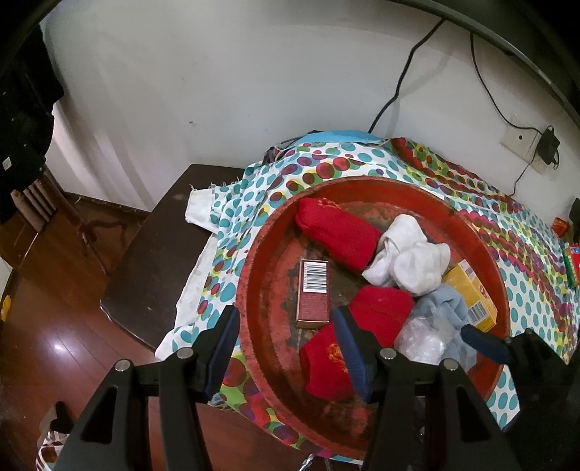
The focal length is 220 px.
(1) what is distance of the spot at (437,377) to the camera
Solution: About 5.8 cm from the camera.
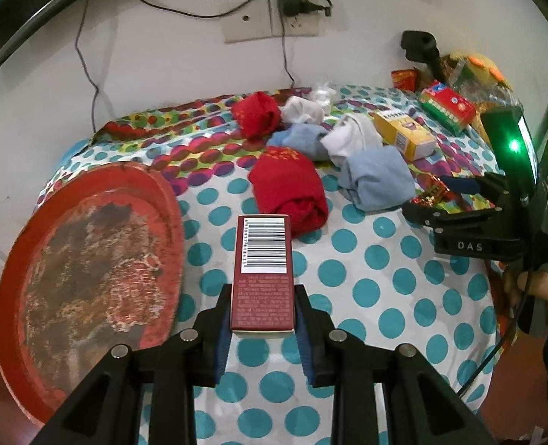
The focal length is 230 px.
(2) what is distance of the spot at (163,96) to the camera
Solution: About 35.9 cm from the camera.
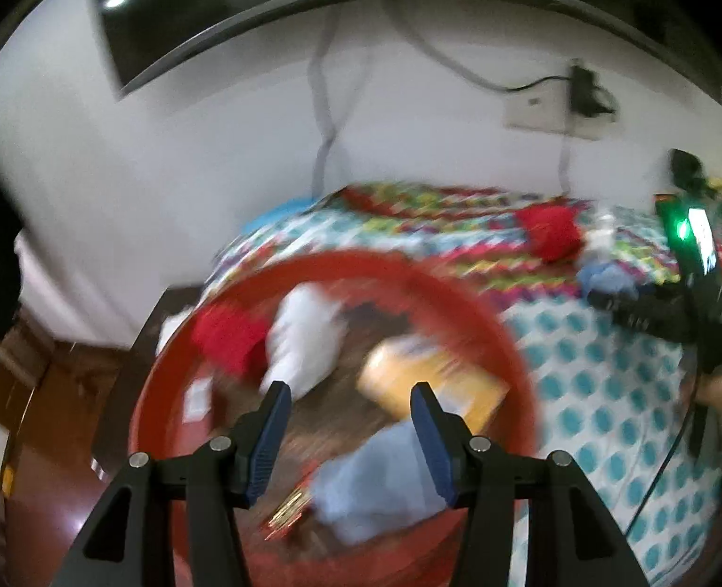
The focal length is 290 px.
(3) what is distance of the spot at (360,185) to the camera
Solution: About 38.5 cm from the camera.
